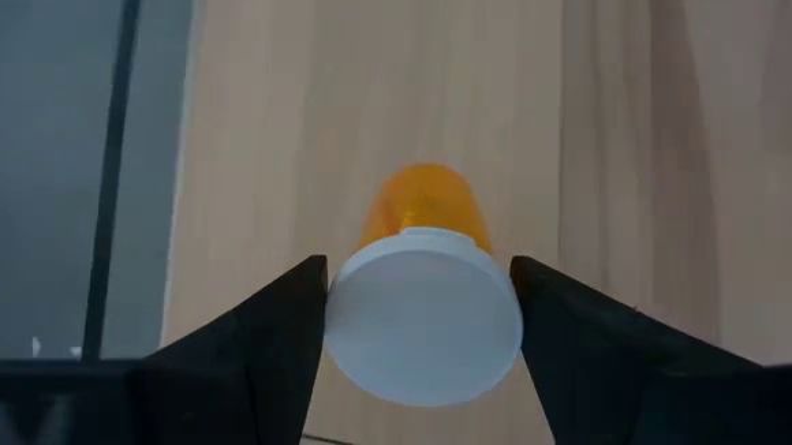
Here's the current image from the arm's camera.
### 6 cm wide hole, the white cap pass or not
yes

